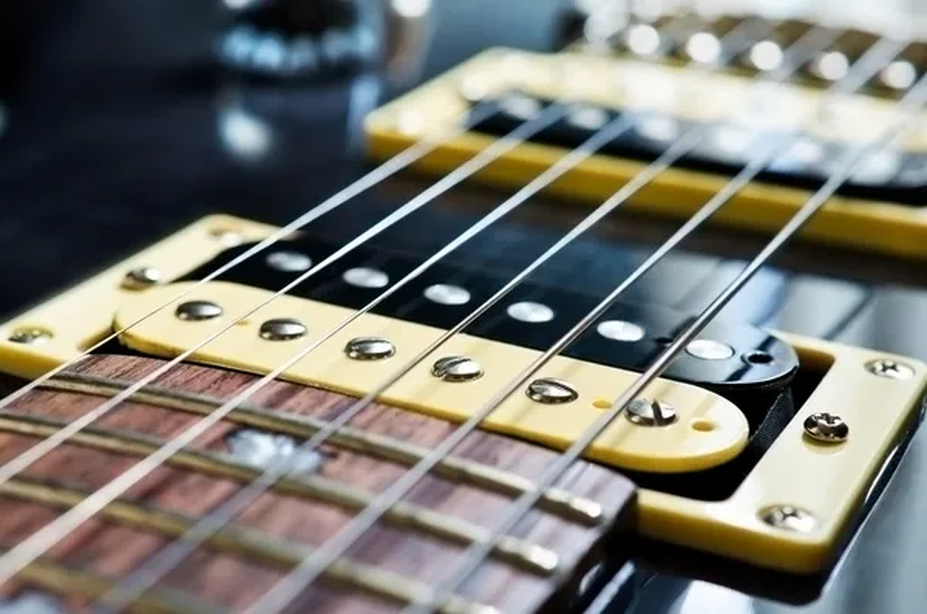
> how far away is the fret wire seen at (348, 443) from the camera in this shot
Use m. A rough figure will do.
Approximately 0.24 m.
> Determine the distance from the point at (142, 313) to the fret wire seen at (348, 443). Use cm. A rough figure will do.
Around 5 cm, point to point.
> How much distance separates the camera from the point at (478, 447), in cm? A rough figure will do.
25 cm, roughly.
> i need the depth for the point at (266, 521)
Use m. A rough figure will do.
It's roughly 0.23 m from the lens.
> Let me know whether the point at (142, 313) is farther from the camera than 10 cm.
Yes.
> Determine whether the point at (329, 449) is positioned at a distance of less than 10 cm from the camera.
No.
